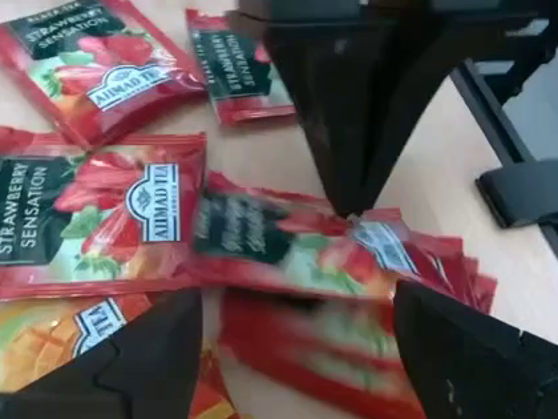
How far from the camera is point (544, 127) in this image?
150.5 centimetres

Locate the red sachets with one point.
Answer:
(331, 246)

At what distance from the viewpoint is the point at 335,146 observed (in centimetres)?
13.8

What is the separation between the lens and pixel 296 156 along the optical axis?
176mm

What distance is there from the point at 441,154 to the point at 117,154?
5.34 inches

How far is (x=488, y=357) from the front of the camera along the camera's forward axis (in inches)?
2.75

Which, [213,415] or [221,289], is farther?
[221,289]

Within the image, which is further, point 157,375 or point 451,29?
point 451,29

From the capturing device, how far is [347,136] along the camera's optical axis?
0.449 feet

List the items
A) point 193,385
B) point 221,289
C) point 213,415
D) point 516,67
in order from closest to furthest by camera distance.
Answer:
point 193,385 < point 213,415 < point 221,289 < point 516,67

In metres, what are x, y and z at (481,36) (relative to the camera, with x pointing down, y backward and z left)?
(-0.047, -0.120, -0.055)

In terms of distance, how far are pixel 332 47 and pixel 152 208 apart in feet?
0.252

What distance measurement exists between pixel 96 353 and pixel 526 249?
167mm

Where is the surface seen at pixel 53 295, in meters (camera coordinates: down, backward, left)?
(0.026, -0.124, 0.068)

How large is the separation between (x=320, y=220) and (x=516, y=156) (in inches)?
4.57

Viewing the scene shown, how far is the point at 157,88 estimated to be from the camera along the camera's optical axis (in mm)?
172

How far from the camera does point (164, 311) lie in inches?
3.38

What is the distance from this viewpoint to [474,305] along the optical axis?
0.141 meters
